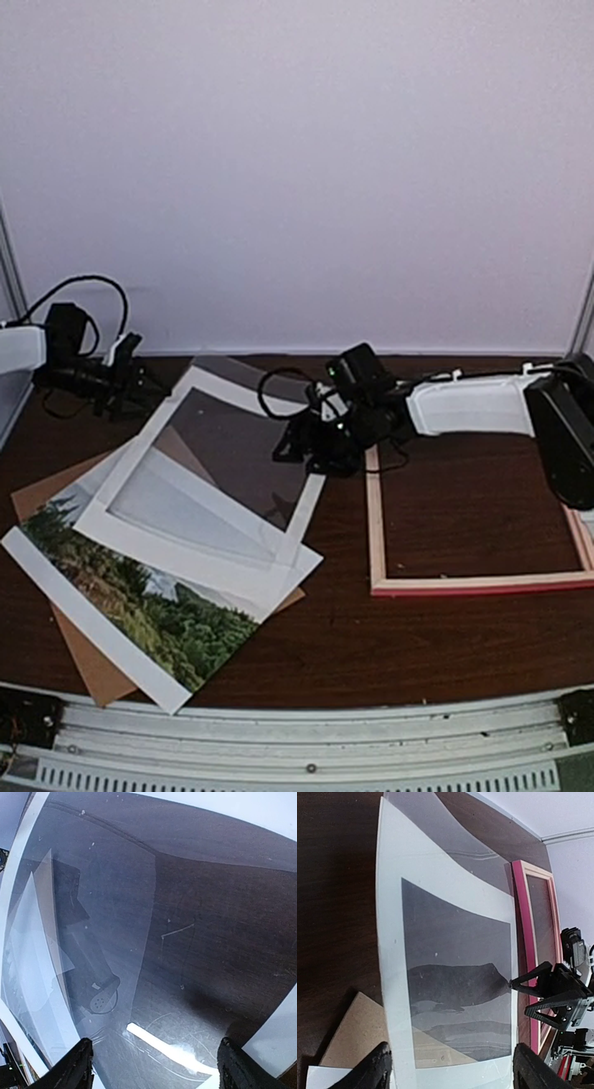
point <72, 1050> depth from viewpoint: 0.078 m
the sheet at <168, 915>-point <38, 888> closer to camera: the sheet at <168, 915>
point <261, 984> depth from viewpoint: 0.082 m
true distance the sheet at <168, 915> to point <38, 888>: 0.197 m
